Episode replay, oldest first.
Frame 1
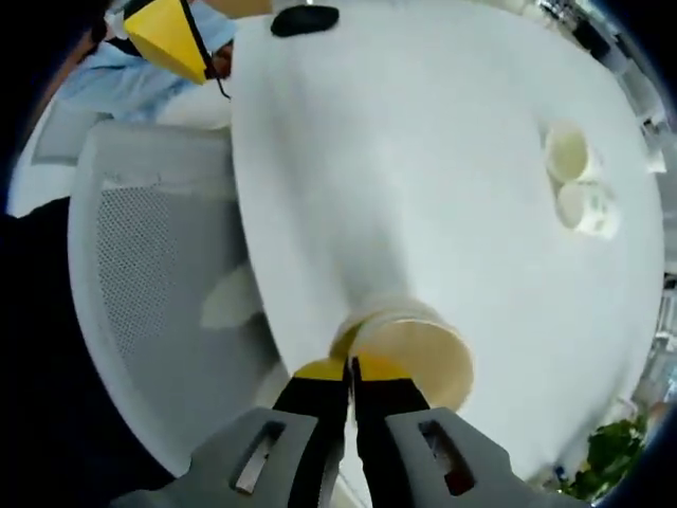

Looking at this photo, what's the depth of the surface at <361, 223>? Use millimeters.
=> About 195 mm.
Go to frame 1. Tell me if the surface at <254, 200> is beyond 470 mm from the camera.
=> No.
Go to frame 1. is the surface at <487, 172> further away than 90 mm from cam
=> Yes.
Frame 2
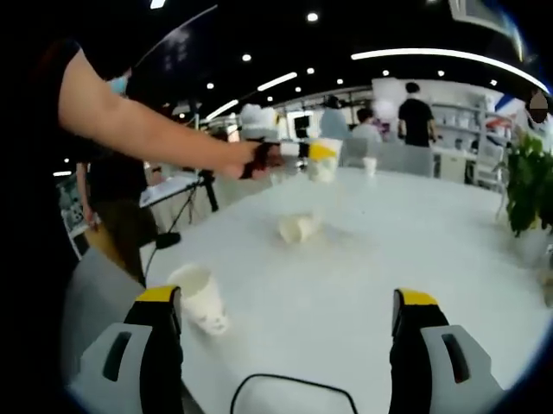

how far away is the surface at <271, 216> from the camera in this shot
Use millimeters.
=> Roughly 607 mm.
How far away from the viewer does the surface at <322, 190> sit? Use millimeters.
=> That's 785 mm.
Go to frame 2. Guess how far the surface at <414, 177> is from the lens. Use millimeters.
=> 825 mm, roughly.
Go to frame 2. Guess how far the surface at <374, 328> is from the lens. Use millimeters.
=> The surface at <374, 328> sits about 200 mm away.
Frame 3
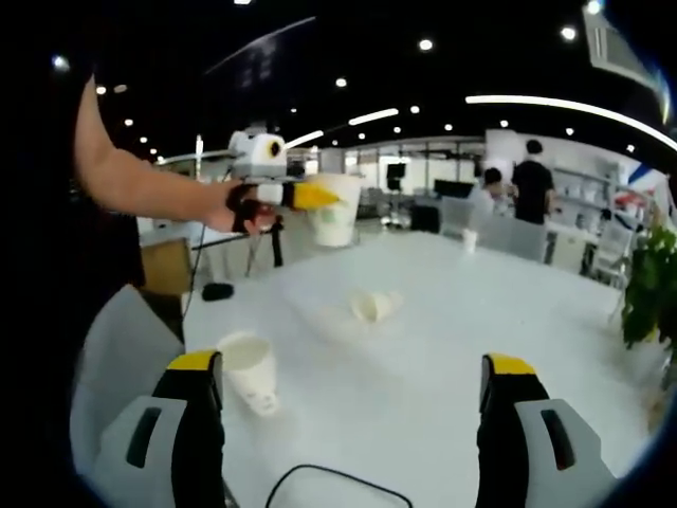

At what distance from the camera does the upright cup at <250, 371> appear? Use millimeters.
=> It's roughly 205 mm from the lens.
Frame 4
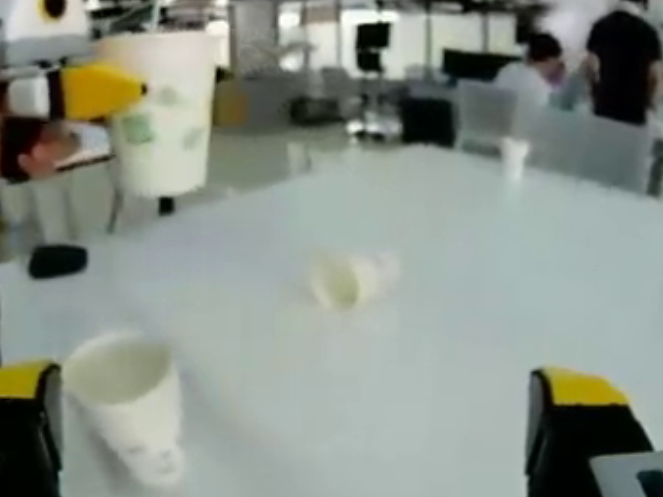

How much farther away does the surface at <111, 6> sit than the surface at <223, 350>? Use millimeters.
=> Depth difference is 4190 mm.
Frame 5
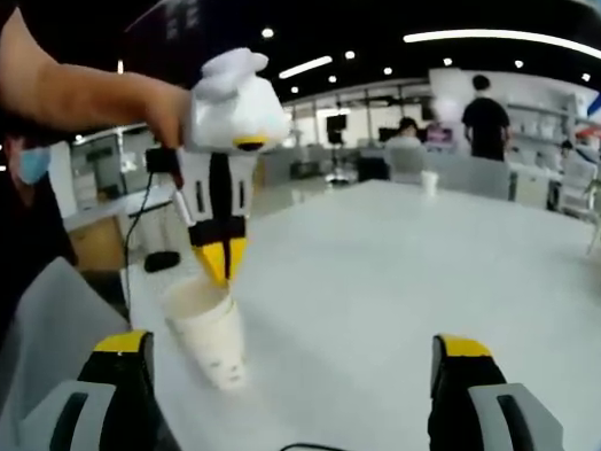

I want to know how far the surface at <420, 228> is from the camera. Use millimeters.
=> 594 mm, roughly.
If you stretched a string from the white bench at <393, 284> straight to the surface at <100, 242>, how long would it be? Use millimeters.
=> 1998 mm
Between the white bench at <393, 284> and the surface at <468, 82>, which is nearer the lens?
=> The white bench at <393, 284> is in front.
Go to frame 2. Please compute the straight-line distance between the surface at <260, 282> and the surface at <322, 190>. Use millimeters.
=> About 549 mm, straight-line.
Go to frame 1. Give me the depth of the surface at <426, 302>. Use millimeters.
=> I'd say 196 mm.
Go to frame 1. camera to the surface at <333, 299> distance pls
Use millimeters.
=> It's 201 mm away.
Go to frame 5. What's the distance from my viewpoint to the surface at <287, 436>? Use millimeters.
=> Approximately 163 mm.
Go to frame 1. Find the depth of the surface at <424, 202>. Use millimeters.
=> It's about 191 mm away.
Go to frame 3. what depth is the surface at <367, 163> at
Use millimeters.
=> I'd say 5679 mm.
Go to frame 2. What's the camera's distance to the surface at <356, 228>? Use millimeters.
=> The depth is 458 mm.
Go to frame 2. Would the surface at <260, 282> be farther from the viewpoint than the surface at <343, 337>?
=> Yes.
